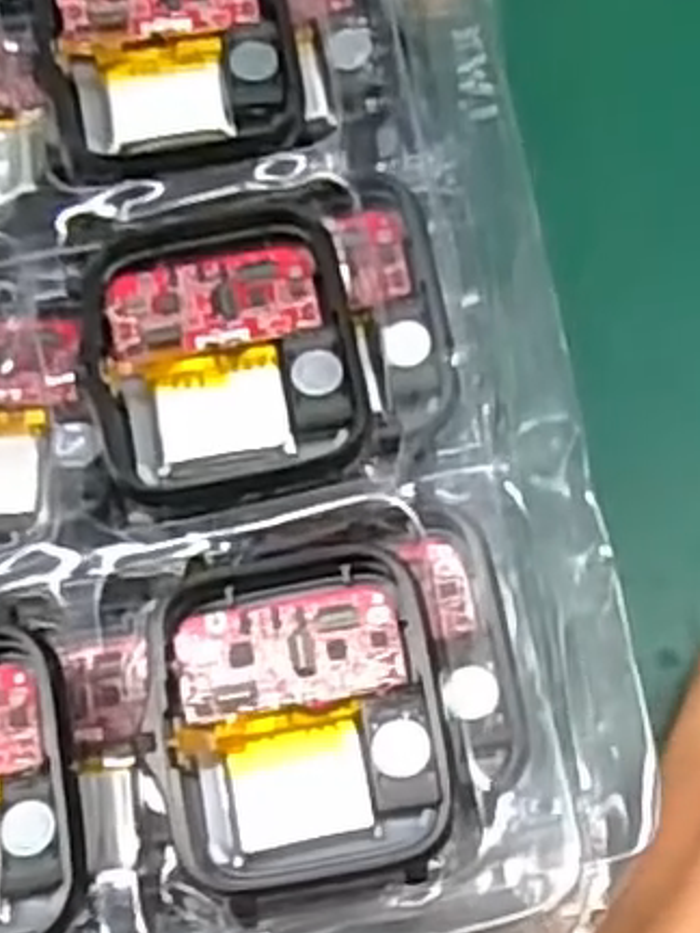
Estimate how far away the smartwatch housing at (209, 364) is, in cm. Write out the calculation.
Endpoints: (192, 224), (252, 493)
Physical size ≈ 4.0 cm
Size in pixels = √((252 − 192)² + (493 − 224)²) = 276 px
Focal length ≈ 1310 px
Depth = focal length × physical size / size in pixels = 1310 × 4.0 / 276 = 19.0 cm
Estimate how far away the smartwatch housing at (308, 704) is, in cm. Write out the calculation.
Endpoints: (308, 556), (306, 891)
Physical size ≈ 4.4 cm
Size in pixels = √((308 − 306)² + (891 − 556)²) = 335 px
Depth = focal length × physical size / size in pixels = 1310 × 4.4 / 335 = 17.2 cm
